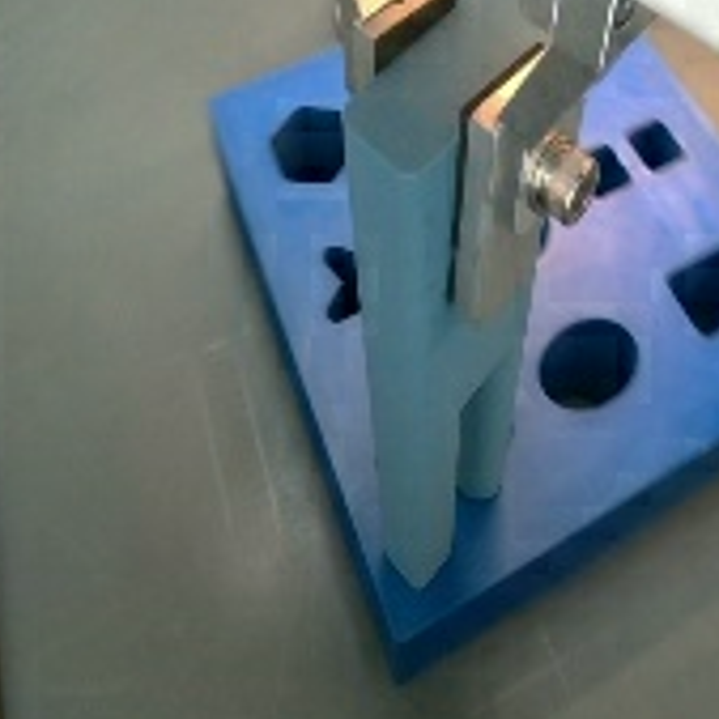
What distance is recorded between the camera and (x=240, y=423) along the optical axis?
32.8 centimetres

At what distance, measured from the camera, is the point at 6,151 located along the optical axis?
16.21 inches

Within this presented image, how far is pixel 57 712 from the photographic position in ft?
0.907

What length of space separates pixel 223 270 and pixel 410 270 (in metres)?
0.252

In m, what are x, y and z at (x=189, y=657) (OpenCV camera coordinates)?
(-0.071, 0.094, 0.283)

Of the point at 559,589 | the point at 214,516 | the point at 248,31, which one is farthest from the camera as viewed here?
the point at 248,31

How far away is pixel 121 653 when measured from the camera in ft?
0.936

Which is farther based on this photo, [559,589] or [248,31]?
[248,31]

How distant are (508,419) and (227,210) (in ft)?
0.725

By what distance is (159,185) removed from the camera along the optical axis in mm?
396

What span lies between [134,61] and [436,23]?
0.363 metres

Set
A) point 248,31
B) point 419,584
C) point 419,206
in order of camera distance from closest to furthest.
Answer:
point 419,206 < point 419,584 < point 248,31

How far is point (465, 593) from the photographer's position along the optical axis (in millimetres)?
238

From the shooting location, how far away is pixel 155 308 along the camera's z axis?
14.12 inches

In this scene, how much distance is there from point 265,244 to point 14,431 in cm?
14.3

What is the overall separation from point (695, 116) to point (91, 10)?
0.387 m

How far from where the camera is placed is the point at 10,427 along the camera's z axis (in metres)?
0.333

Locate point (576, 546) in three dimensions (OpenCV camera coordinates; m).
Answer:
(0.087, 0.056, 0.261)

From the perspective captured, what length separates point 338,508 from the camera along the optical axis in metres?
0.284

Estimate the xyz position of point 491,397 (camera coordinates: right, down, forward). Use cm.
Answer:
(4.2, 0.9, 20.8)

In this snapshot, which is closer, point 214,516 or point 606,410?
point 606,410

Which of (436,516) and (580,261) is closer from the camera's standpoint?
(436,516)

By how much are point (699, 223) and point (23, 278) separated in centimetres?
34.9
